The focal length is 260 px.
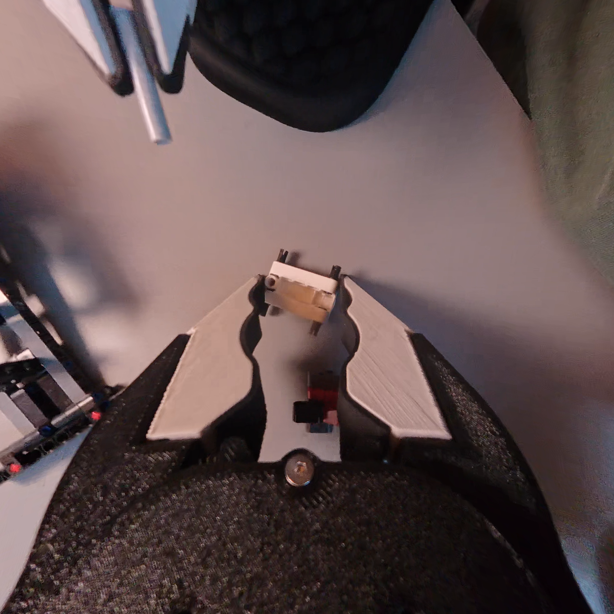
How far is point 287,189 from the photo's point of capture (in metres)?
0.156

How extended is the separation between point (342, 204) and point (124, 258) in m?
0.134

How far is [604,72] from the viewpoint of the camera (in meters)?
0.128

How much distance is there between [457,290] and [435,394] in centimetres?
10.7

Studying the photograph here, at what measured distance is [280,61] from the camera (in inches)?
5.43

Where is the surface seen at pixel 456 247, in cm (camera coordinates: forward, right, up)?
(15.7, 9.1, 3.6)

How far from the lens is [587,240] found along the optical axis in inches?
5.67

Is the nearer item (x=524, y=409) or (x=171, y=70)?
(x=171, y=70)

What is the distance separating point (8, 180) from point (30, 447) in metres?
0.152

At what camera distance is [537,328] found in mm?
157

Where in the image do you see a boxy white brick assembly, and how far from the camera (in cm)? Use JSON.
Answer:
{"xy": [300, 295], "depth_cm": 14.2}

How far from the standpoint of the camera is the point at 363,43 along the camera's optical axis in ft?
0.452

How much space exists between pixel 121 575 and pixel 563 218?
0.233 meters

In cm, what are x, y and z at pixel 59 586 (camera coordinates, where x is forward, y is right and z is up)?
(4.0, -3.8, -4.3)

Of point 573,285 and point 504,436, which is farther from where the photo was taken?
point 573,285

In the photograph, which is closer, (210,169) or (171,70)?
(171,70)

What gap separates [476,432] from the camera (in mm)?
63

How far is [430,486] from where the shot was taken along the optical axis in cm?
5.0
